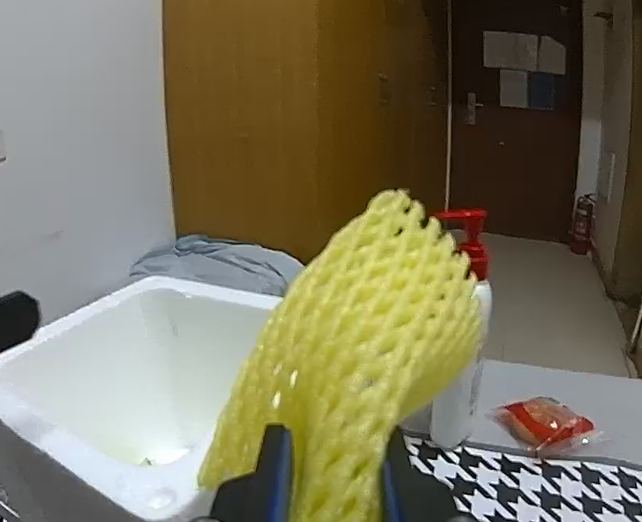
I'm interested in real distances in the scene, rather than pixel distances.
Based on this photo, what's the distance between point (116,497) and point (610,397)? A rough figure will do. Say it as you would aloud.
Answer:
forty-eight centimetres
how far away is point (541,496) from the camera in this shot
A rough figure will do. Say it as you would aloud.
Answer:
thirty-two centimetres
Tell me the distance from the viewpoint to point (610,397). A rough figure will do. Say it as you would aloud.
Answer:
forty-three centimetres
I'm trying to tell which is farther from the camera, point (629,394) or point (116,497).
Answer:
point (629,394)
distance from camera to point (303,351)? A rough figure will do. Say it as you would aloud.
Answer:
twelve centimetres
